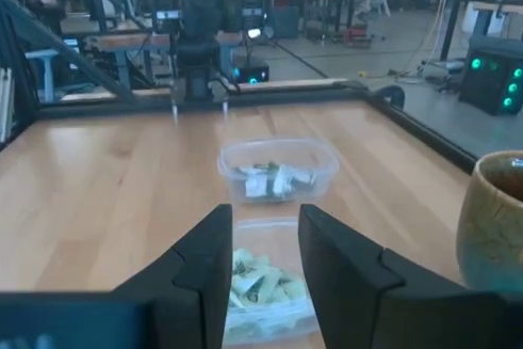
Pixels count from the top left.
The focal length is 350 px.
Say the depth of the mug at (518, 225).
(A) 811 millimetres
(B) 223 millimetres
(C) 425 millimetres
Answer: B
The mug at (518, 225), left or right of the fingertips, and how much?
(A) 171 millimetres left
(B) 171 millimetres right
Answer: B
